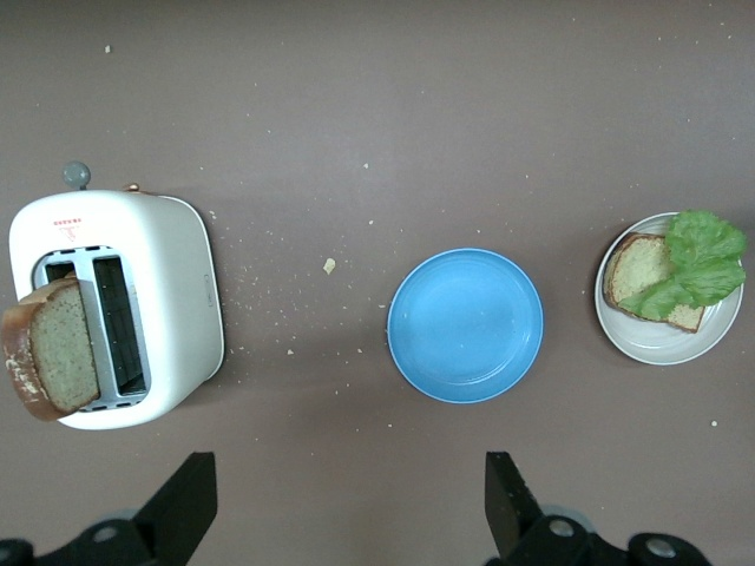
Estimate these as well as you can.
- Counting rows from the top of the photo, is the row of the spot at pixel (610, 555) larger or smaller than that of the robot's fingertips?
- larger
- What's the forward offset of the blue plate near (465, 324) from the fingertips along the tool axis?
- roughly 431 millimetres
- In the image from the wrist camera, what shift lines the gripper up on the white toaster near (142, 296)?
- left: 207 millimetres; up: 33 millimetres
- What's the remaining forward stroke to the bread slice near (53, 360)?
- roughly 199 millimetres
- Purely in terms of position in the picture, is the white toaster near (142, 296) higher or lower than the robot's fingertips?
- higher
